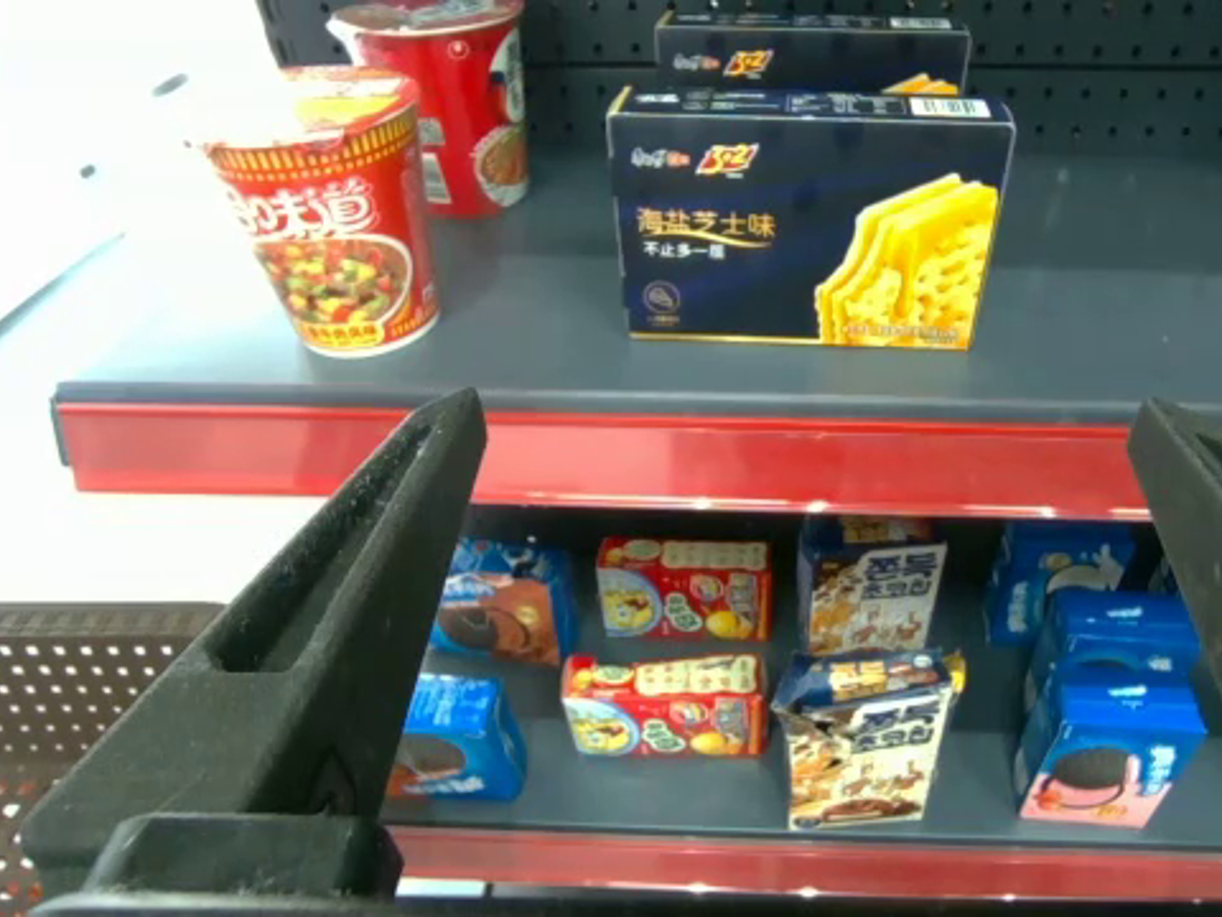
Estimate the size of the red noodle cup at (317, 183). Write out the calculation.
Actual size ≈ 11.7 cm
Edges: (307, 70), (333, 354)
Apparent size = √((333 - 307)² + (354 - 70)²) = 285 px
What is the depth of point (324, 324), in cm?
36.1
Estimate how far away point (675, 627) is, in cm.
70.8
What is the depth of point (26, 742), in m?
0.351
